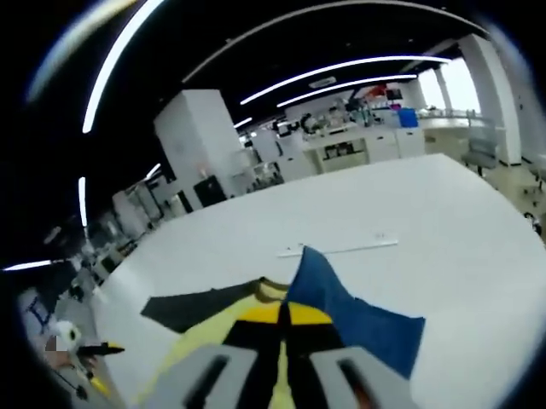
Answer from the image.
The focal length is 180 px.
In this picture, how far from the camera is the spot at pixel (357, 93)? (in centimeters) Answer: 467.8 cm
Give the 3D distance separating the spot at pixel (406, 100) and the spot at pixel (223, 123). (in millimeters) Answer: 5699 mm
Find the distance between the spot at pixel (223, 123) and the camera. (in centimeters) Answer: 257.2 cm
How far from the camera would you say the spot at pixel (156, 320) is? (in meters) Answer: 0.360 m
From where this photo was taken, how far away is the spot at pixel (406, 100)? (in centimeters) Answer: 383.7 cm
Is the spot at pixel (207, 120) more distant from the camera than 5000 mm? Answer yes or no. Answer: no
